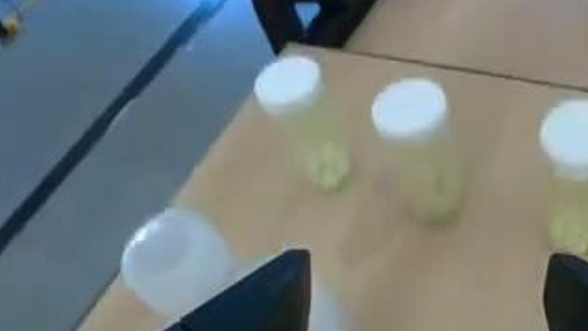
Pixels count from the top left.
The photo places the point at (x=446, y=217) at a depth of two hundred forty-three millimetres.
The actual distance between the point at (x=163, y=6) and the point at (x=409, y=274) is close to two thousand one hundred seventy-nine millimetres.
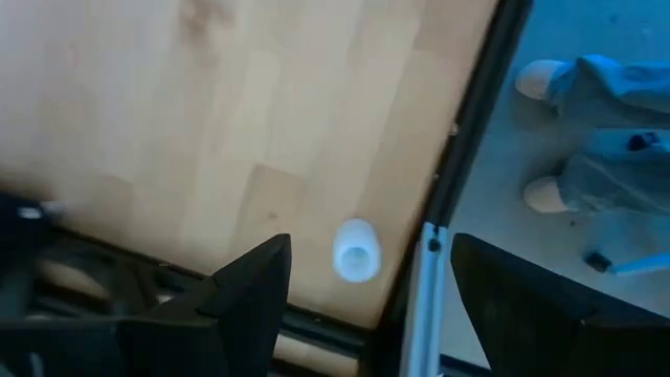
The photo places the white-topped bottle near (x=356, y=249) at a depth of two hundred thirty-one millimetres.
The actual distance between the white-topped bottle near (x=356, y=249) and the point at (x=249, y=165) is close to one hundred twenty-two millimetres.
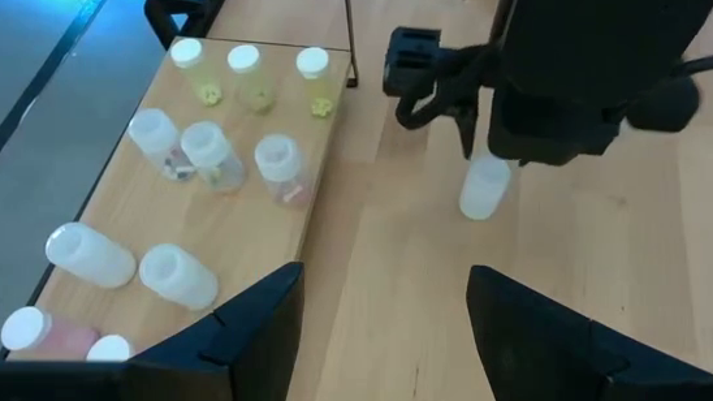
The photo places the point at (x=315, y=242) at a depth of three hundred eighty-eight millimetres.
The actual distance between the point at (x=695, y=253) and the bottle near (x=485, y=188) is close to one hundred ninety-six millimetres.
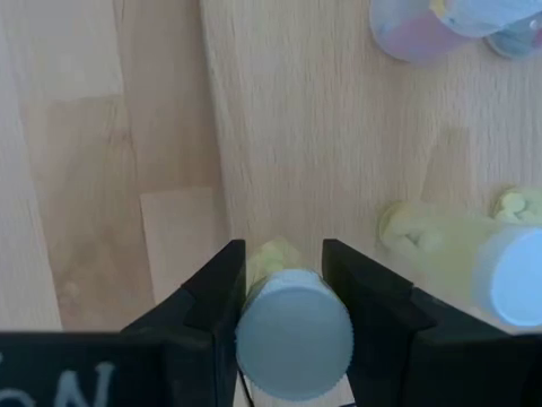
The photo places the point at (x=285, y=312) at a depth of seventy-six millimetres.
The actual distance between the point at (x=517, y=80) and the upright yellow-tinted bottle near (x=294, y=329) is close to one hundred forty-eight millimetres.
